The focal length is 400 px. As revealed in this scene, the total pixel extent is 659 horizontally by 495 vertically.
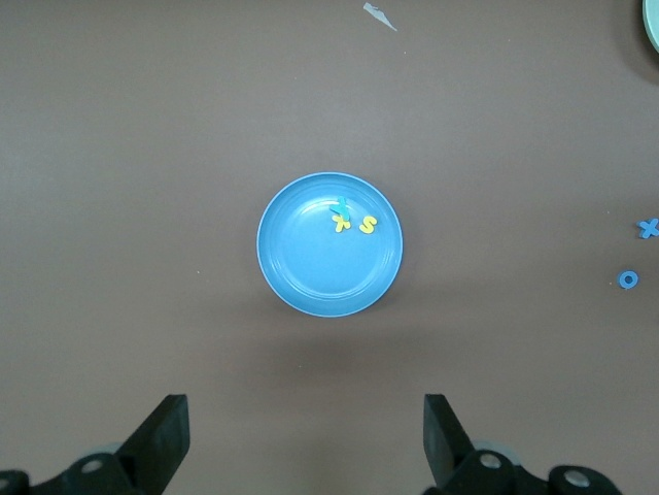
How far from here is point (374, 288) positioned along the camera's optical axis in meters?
0.551

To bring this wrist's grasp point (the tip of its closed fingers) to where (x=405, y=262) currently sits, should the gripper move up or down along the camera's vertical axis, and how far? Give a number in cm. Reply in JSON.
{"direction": "up", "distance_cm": 4.8}

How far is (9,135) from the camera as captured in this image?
1.852 ft

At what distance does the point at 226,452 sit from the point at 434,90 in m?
0.610

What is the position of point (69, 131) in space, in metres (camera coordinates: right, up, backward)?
(-0.373, 0.171, -0.560)

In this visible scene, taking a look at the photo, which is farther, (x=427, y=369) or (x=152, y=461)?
(x=427, y=369)

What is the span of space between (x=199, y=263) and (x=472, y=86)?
0.451m

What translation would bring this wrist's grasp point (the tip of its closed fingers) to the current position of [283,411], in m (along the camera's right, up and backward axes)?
(-0.063, -0.178, -0.434)

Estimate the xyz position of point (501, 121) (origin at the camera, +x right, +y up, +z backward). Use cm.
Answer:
(22.9, 17.7, -53.7)

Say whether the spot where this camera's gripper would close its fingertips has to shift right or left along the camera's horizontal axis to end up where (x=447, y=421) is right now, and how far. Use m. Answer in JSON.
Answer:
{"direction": "right", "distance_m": 0.047}

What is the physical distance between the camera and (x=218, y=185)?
1.842 ft

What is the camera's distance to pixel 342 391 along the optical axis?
0.590 metres

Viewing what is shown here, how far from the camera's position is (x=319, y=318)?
0.578 metres

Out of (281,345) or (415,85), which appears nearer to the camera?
(415,85)

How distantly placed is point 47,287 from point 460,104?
2.132 feet

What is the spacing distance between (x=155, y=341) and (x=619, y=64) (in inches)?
29.55

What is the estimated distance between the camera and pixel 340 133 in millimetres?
547

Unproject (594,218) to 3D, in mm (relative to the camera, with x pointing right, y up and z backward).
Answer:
(362, 47, -547)

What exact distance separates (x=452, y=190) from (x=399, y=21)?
23.6 cm

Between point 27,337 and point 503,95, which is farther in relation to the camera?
point 27,337

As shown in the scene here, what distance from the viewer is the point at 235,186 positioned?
0.560m

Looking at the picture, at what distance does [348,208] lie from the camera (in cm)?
55.0

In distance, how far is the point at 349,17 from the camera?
0.528 metres

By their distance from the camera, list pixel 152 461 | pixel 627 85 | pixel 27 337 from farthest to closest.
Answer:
pixel 27 337, pixel 627 85, pixel 152 461

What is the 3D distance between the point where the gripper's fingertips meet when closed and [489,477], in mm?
83

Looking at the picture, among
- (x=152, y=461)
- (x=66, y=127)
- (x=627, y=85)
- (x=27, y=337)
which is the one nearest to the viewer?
(x=152, y=461)

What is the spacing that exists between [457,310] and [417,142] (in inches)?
9.56
